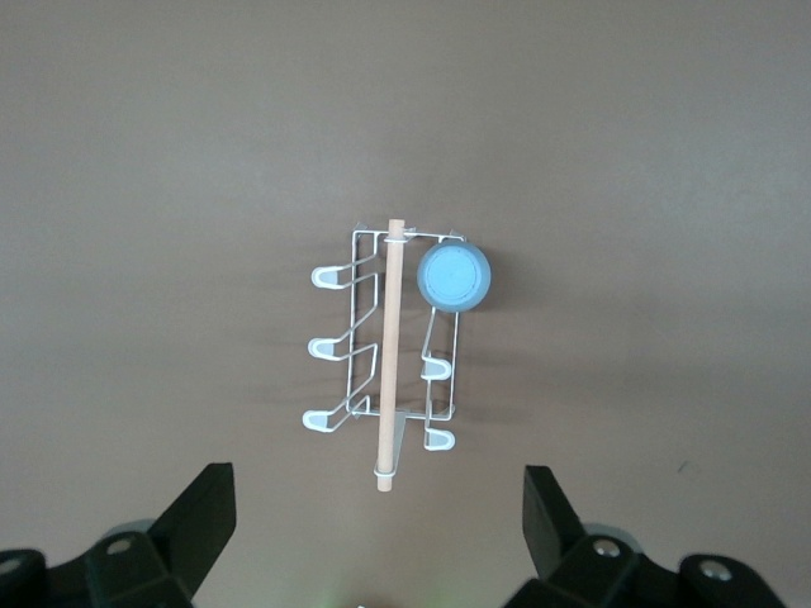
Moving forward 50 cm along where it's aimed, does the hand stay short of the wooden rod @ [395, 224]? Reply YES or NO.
NO
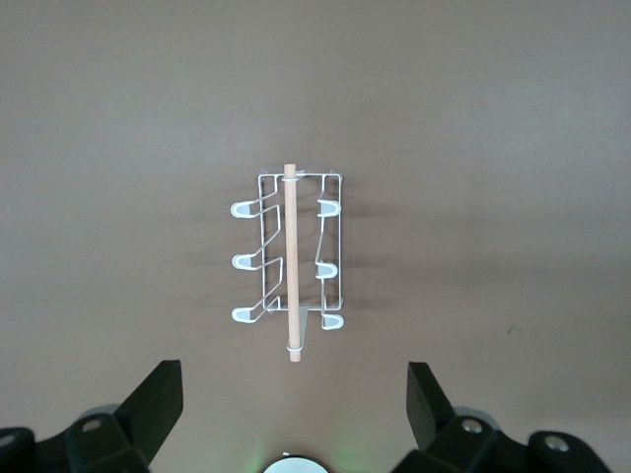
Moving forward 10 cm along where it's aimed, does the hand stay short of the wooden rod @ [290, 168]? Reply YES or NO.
YES
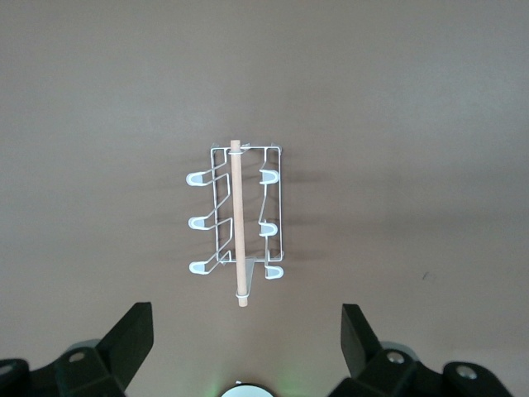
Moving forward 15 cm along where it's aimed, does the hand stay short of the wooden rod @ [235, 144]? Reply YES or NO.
YES
